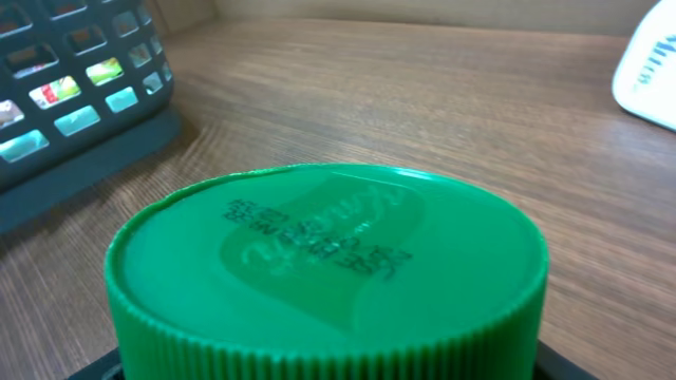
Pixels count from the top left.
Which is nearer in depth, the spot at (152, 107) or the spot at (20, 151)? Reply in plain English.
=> It looks like the spot at (20, 151) is nearer.
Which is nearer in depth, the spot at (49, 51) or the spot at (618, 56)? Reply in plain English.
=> It looks like the spot at (49, 51) is nearer.
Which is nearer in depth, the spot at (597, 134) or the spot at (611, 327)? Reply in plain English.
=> It looks like the spot at (611, 327) is nearer.
